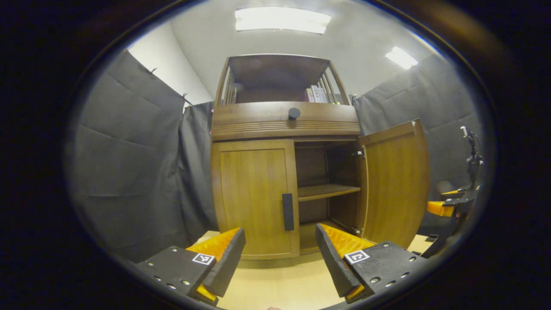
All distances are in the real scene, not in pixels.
What's the as-the-crow-flies distance from the spot at pixel (254,183) to the spot at pixel (245,185)? Reply in plain English.
Roughly 2.0 cm.

quick q: the spot at pixel (245,185) under 20 cm from the cam?
No

quick q: the spot at pixel (254,183) under 47 cm from the cam?
Yes

